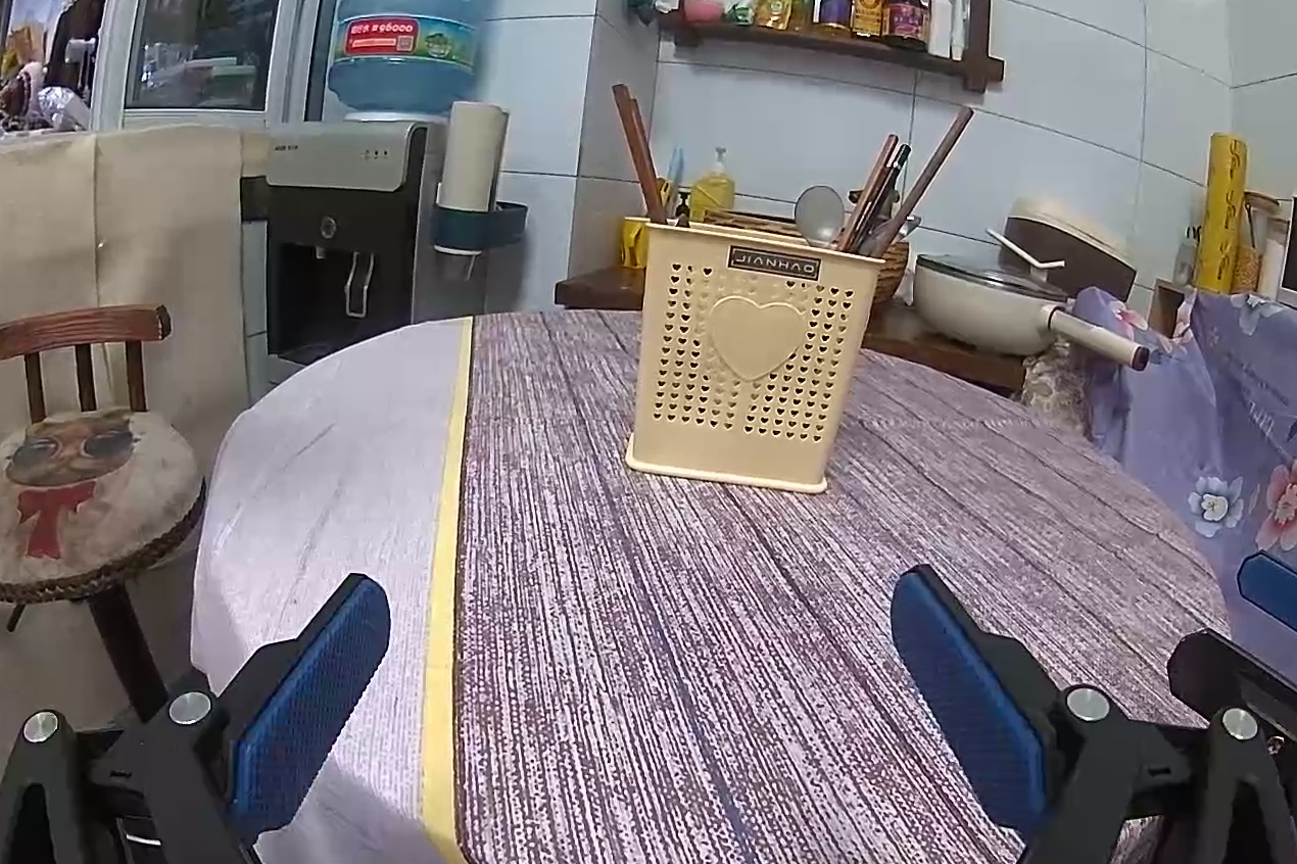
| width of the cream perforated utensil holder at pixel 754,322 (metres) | 0.130 |
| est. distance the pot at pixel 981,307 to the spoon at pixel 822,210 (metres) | 0.619 |
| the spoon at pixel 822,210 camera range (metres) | 0.394 |
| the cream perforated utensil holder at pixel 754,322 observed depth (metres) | 0.360 |
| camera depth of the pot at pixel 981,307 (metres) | 0.861 |
